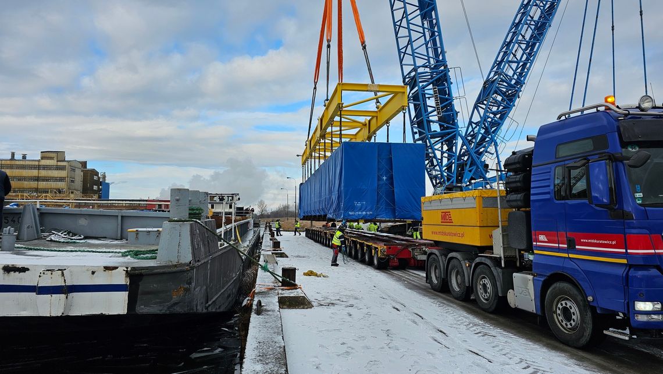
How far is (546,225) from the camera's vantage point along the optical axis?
5.49 metres

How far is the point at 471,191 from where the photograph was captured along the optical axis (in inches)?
285

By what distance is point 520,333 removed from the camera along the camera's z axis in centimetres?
580

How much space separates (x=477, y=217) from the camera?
279 inches

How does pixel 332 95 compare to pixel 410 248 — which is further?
pixel 332 95

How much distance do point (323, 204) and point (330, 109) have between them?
4.27 m

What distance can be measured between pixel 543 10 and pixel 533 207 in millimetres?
26272

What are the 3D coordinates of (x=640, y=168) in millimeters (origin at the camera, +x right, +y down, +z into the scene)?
(3557, -211, 4508)

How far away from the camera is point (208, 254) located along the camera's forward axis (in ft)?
20.5

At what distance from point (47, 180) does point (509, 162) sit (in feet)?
163

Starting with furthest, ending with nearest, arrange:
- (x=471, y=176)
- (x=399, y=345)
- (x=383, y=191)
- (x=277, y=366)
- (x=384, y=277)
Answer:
(x=471, y=176), (x=383, y=191), (x=384, y=277), (x=399, y=345), (x=277, y=366)

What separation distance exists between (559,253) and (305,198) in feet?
69.2

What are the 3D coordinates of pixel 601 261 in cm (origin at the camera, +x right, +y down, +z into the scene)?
(320, 88, 464)

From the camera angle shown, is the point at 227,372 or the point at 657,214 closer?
the point at 657,214

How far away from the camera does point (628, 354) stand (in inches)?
196

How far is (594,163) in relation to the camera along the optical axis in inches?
184

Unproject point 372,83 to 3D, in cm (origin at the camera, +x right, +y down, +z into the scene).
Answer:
(172, -435, 1642)

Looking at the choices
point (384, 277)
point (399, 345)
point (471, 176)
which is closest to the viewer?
point (399, 345)

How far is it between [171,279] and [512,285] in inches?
207

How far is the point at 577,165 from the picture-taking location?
16.1 ft

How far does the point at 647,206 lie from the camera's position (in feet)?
14.3

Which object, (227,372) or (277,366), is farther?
(227,372)

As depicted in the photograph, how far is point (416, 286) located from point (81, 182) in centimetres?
4933
